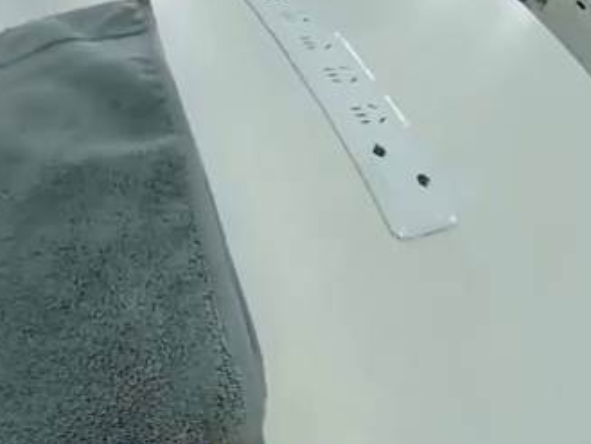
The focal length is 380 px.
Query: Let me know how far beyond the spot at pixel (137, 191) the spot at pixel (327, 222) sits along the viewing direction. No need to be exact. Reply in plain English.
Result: The gap is 5 cm.
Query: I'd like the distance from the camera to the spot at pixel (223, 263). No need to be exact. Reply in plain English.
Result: I'd estimate 14 cm.
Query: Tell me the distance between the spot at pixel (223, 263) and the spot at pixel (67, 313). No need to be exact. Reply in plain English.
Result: Somewhere around 6 cm.
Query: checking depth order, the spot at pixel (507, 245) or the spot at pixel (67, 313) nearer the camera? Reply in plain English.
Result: The spot at pixel (67, 313) is nearer.
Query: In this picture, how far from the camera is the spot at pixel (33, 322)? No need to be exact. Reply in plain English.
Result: It's 12 cm away.
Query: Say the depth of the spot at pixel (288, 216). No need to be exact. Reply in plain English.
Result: 20 cm.
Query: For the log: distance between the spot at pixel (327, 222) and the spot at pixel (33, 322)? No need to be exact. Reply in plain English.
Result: Straight line: 15 cm.
